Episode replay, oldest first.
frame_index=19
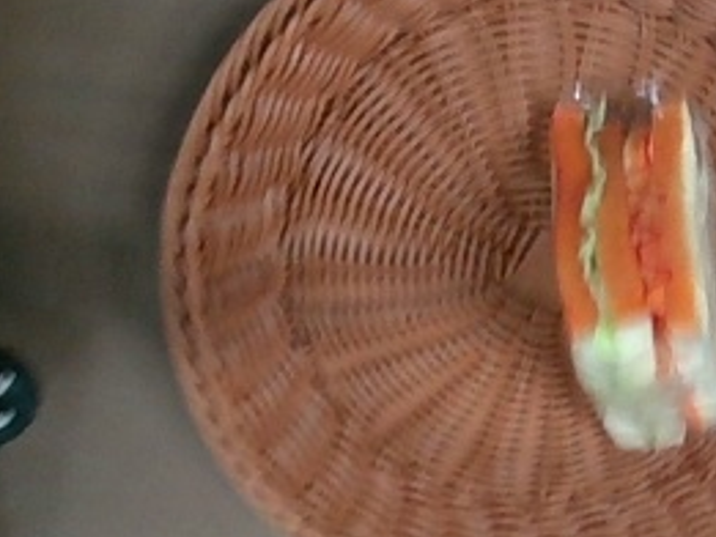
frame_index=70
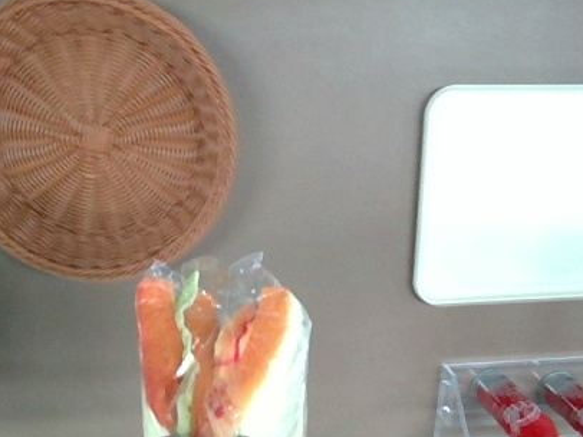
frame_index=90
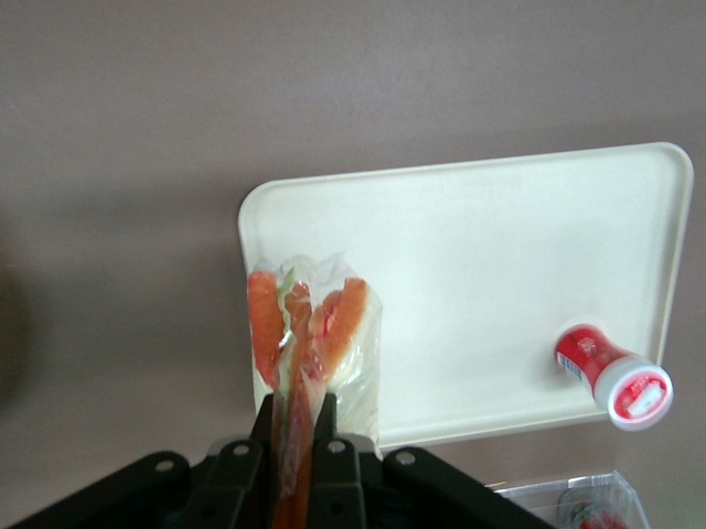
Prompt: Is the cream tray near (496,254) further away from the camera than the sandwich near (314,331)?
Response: Yes.

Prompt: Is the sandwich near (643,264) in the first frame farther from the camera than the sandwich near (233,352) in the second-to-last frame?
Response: Yes.

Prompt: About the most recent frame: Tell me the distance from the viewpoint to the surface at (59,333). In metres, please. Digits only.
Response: 0.358

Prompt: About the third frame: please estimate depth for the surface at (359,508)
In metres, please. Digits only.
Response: 0.089

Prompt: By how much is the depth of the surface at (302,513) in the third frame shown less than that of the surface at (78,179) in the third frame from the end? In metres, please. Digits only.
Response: 0.369

